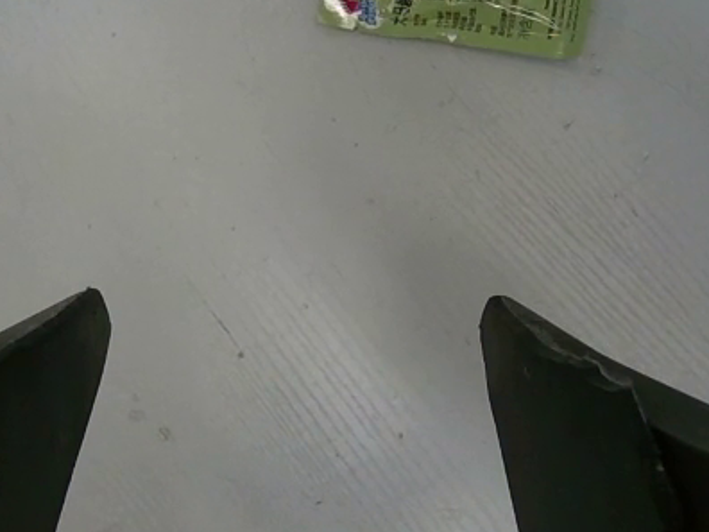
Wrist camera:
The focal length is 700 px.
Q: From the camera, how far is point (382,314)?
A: 28.0 centimetres, roughly.
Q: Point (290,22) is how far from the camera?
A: About 28.9 centimetres from the camera.
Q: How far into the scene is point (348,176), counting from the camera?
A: The depth is 28.3 centimetres.
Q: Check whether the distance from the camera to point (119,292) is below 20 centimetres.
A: nope
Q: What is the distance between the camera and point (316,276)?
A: That's 28.5 centimetres.
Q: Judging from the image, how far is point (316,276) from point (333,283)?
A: Estimated: 0.8 centimetres.
